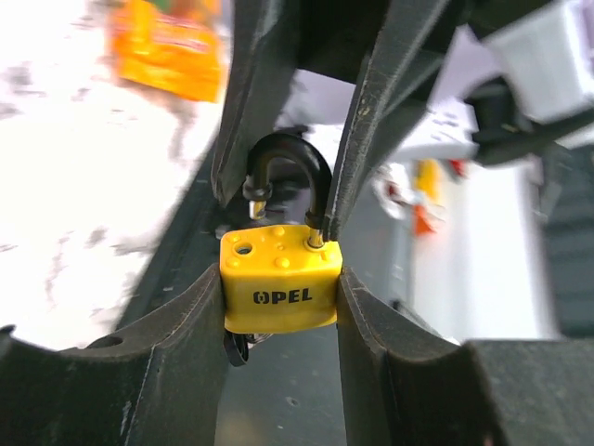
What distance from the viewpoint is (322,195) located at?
0.387 feet

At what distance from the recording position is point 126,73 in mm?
438

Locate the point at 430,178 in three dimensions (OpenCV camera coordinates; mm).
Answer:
(410, -152, 1138)

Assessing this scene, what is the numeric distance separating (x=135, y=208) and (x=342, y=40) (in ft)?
1.170

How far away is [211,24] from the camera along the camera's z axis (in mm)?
478

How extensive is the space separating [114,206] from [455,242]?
1096 mm

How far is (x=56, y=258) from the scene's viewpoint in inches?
14.00

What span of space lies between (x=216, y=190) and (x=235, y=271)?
0.028 meters

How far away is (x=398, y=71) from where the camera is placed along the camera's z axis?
0.102 metres

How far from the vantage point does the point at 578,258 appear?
4.767ft

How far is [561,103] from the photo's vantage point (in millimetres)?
336

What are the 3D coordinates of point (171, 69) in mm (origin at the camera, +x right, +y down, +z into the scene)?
(-162, -199, 455)

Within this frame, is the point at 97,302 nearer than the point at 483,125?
Yes

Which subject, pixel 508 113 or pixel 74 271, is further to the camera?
pixel 508 113

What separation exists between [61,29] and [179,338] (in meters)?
0.479

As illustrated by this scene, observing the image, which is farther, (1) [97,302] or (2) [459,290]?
(2) [459,290]

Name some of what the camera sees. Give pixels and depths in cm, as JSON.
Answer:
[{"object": "yellow padlock", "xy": [278, 269], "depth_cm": 12.6}, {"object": "black shackle", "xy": [290, 153], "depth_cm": 11.3}]

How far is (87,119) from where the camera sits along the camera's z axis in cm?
40.7
